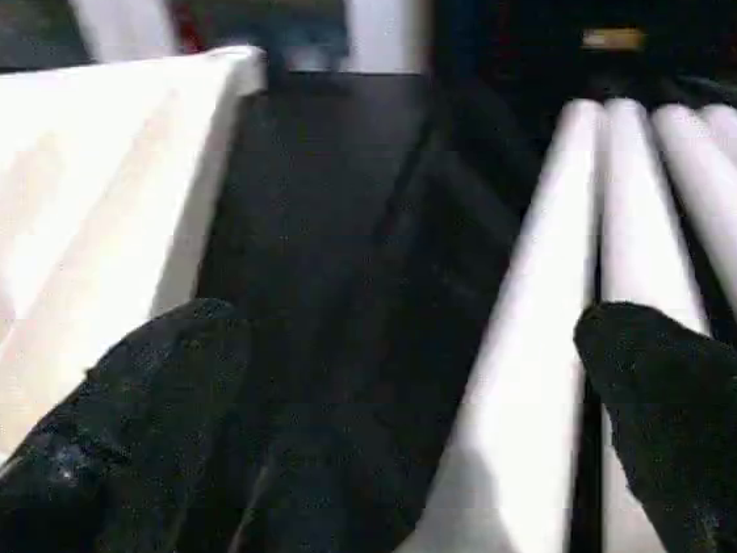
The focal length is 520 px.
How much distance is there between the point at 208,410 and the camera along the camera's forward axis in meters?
0.082

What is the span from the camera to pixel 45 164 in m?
0.329

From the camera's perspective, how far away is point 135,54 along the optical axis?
26.76 inches

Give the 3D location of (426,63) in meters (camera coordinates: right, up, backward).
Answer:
(0.060, 0.223, -0.543)

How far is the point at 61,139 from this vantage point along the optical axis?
1.169 feet

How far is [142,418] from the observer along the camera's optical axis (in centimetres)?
6.4

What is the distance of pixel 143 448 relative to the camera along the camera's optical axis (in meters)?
0.064

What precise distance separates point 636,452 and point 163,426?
0.070 m

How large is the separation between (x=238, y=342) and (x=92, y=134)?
0.334 metres

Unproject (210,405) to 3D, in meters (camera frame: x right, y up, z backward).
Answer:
(-0.025, -0.021, -0.083)

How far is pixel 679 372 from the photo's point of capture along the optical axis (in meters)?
0.071

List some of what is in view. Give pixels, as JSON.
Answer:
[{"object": "legs", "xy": [637, 200]}]

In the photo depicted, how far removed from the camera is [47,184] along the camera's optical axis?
0.315 metres
